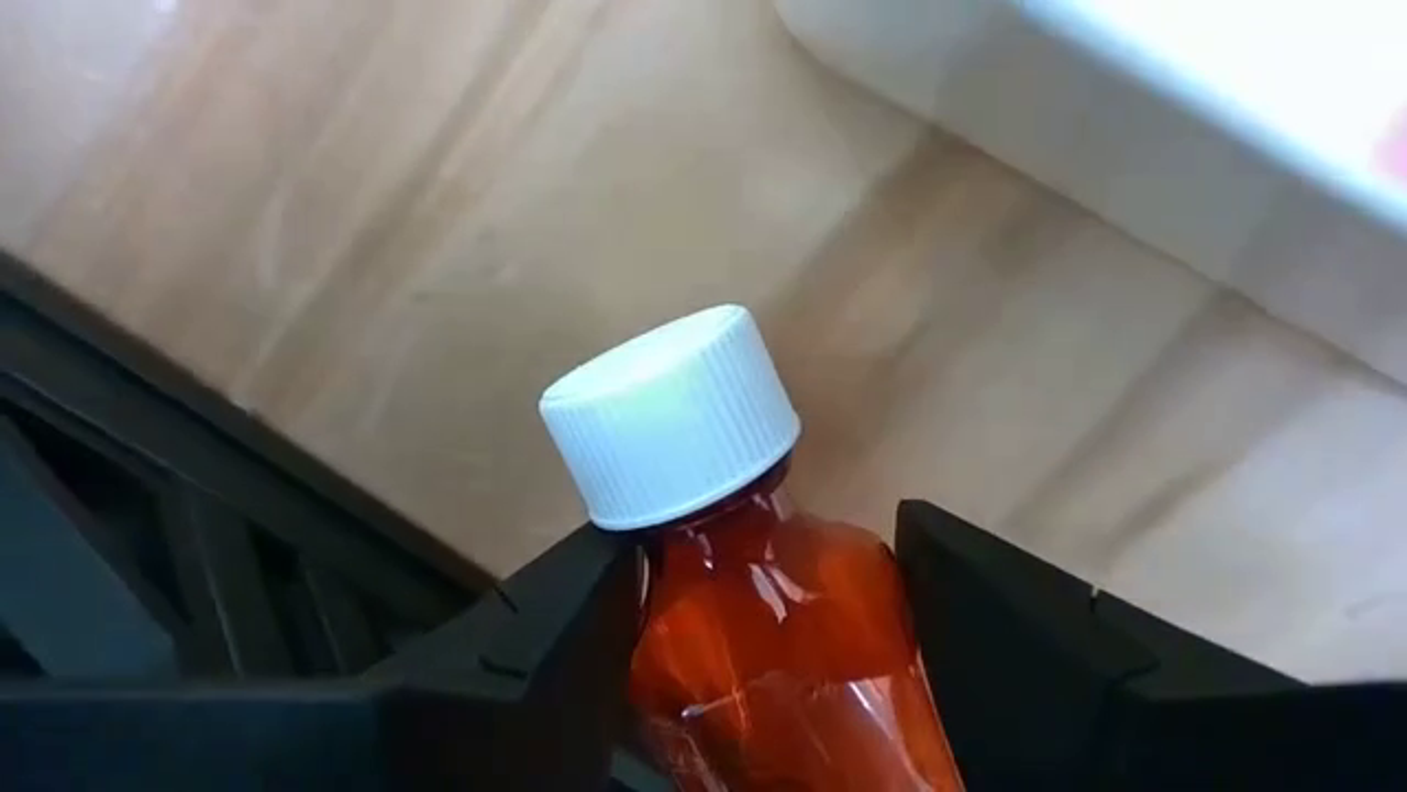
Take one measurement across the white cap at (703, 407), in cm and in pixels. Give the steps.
Physical span ≈ 2.9 cm
Edges: (569, 469), (777, 374)
Span in the image = √((777 − 569)² + (469 − 374)²) = 229 px
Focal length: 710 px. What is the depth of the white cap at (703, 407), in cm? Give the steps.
Depth = focal length × physical span ÷ span in the image = 710 × 2.9 ÷ 229 = 9.0 cm
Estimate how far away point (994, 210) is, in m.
0.113
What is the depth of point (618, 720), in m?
0.089
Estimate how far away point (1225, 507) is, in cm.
13.6
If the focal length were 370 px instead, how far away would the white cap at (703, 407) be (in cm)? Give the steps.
Depth = focal length × physical span ÷ span in the image = 370 × 2.9 ÷ 229 = 4.7 cm
